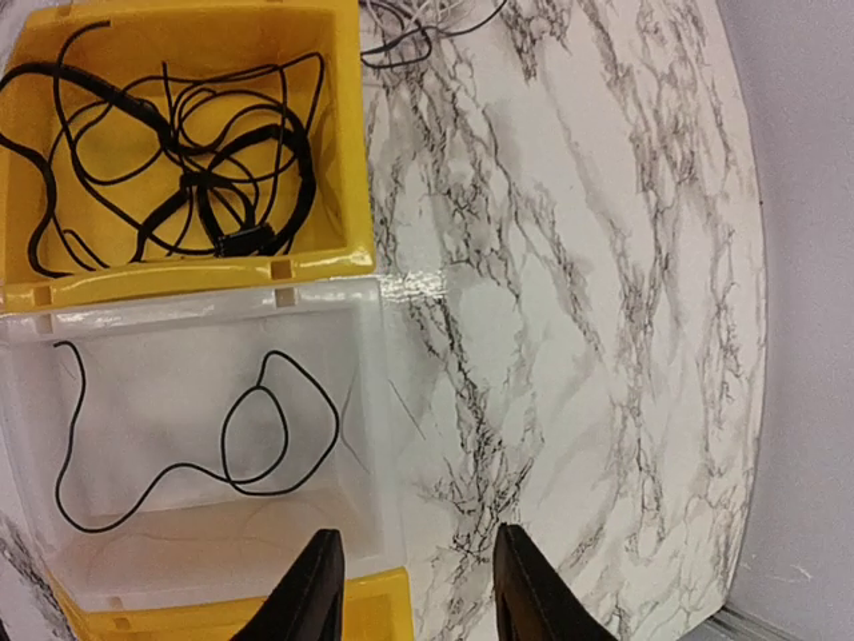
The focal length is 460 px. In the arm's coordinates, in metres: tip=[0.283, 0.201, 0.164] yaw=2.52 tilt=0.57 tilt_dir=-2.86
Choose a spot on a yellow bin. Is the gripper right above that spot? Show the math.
Yellow bin: pixel (206, 39)
Going straight down, the gripper lands at: (312, 413)
Error right in the image ≈ -0.057 m
Error up in the image ≈ 0.171 m
Image right, in the arm's axes = (cos(yaw), sin(yaw)) = (cos(2.52), sin(2.52)) = (-0.813, 0.582)
Image up, in the arm's axes = (-sin(yaw), cos(yaw)) = (-0.582, -0.813)
Move = error right * image right + error up * image up = -0.057 * (-0.813, 0.582) + 0.171 * (-0.582, -0.813) = (-0.053, -0.172) m
Target = tip + move = (0.283, 0.201) + (-0.053, -0.172) = (0.230, 0.029) m
Distance to move = sqrt((-0.053)^2 + (-0.172)^2) = 0.180 m
Lined up (within 0.02 m)? 0.180 >= 0.02, so no
